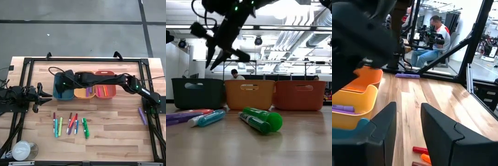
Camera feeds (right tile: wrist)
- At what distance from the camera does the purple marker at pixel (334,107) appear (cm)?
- Roughly 34.7 centimetres from the viewpoint.
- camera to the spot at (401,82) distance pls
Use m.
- Roughly 0.692 metres.
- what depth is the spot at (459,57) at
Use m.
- I'd say 0.886 metres.
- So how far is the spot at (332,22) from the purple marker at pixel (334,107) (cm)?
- Roughly 28.2 centimetres in a straight line.
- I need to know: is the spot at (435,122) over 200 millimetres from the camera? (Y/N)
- N
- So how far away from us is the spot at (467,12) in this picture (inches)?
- About 140.9 inches from the camera.
